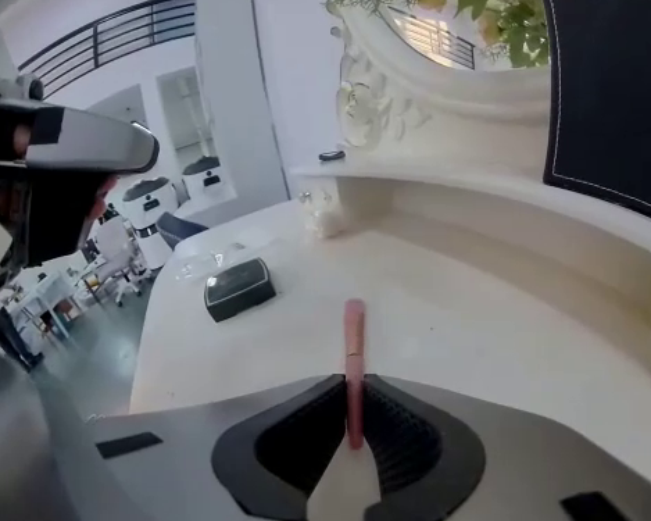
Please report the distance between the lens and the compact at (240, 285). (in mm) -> Its depth is about 195 mm.
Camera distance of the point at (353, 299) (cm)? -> Its depth is about 17 cm.
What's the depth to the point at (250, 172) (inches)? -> That's 37 in.
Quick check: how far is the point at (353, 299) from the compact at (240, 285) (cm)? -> Close to 11 cm.
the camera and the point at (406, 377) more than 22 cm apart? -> no
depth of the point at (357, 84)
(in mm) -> Somewhere near 305 mm.
